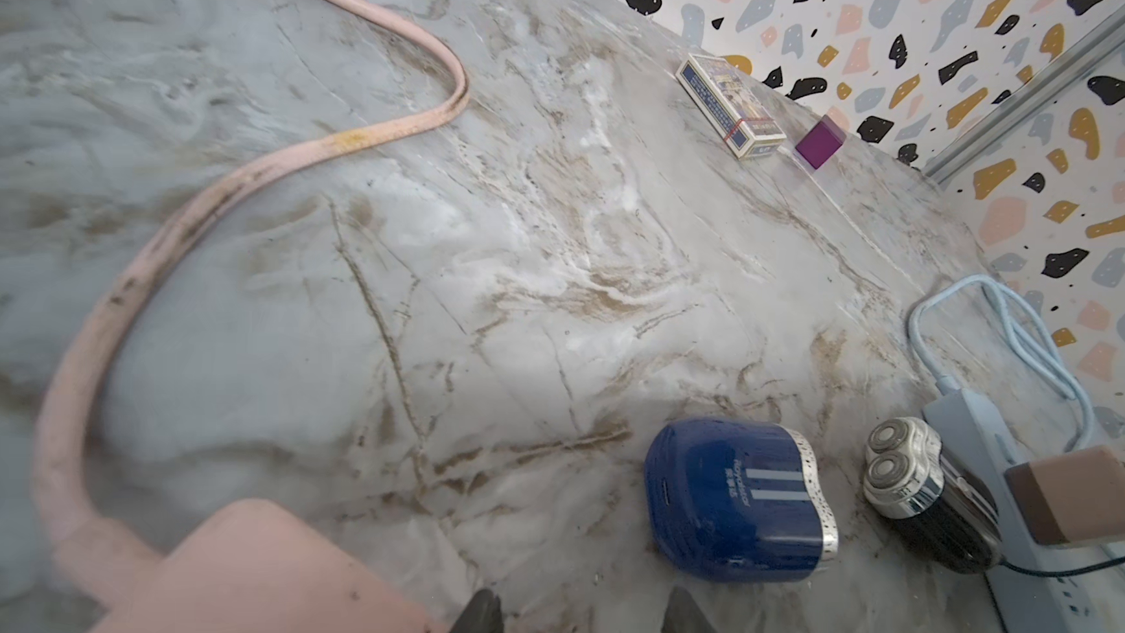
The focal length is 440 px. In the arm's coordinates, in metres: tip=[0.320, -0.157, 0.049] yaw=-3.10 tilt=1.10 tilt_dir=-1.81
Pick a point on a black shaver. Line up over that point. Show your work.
Black shaver: pixel (923, 497)
Going straight down, the gripper lands at: (516, 622)
Error right in the picture ≈ 0.189 m
Error up in the picture ≈ 0.051 m
Picture right, in the arm's axes = (cos(yaw), sin(yaw)) = (cos(-3.10), sin(-3.10)) = (-0.999, -0.042)
Picture up, in the arm's axes = (-sin(yaw), cos(yaw)) = (0.042, -0.999)
Move = error right · picture right + error up · picture up = 0.189 · (-0.999, -0.042) + 0.051 · (0.042, -0.999) = (-0.187, -0.059) m
Target = tip + move = (0.320, -0.157) + (-0.187, -0.059) = (0.133, -0.216) m
Length of the move = √((-0.187)² + (-0.059)²) = 0.196 m
Lined up before moving (within 0.02 m)? 0.196 ≥ 0.02, so no
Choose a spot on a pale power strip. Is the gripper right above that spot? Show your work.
Pale power strip: pixel (1072, 632)
Going straight down, the gripper lands at: (516, 622)
Error right in the picture ≈ 0.280 m
Error up in the picture ≈ 0.000 m
Picture right, in the arm's axes = (cos(yaw), sin(yaw)) = (cos(-3.10), sin(-3.10)) = (-0.999, -0.042)
Picture up, in the arm's axes = (-sin(yaw), cos(yaw)) = (0.042, -0.999)
Move = error right · picture right + error up · picture up = 0.280 · (-0.999, -0.042) + 0.000 · (0.042, -0.999) = (-0.280, -0.012) m
Target = tip + move = (0.320, -0.157) + (-0.280, -0.012) = (0.040, -0.169) m
Length of the move = √((-0.280)² + (-0.012)²) = 0.280 m
Lined up (within 0.02 m)? 0.280 ≥ 0.02, so no
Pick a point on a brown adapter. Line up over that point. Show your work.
Brown adapter: pixel (1078, 505)
Going straight down, the gripper lands at: (516, 622)
Error right in the picture ≈ 0.283 m
Error up in the picture ≈ 0.052 m
Picture right, in the arm's axes = (cos(yaw), sin(yaw)) = (cos(-3.10), sin(-3.10)) = (-0.999, -0.042)
Picture up, in the arm's axes = (-sin(yaw), cos(yaw)) = (0.042, -0.999)
Move = error right · picture right + error up · picture up = 0.283 · (-0.999, -0.042) + 0.052 · (0.042, -0.999) = (-0.281, -0.064) m
Target = tip + move = (0.320, -0.157) + (-0.281, -0.064) = (0.039, -0.221) m
Length of the move = √((-0.281)² + (-0.064)²) = 0.288 m
Lined up before moving (within 0.02 m)? 0.288 ≥ 0.02, so no
